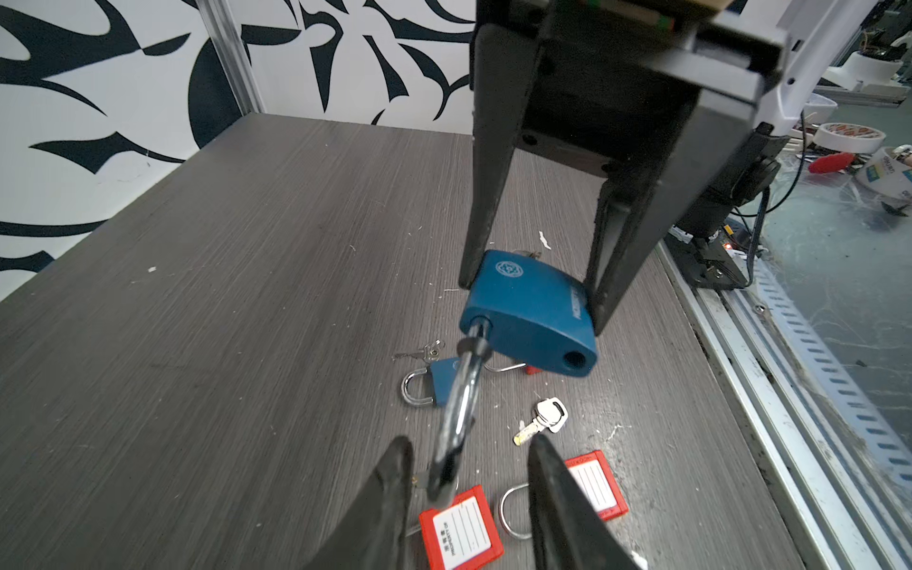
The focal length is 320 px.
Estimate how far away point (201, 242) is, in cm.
38.5
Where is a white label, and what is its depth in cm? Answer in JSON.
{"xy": [463, 541], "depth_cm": 20.0}
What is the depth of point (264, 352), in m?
0.297
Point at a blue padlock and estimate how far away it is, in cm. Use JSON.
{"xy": [530, 299], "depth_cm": 10.4}
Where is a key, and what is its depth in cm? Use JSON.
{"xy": [549, 408], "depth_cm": 27.6}
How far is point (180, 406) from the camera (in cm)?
26.0
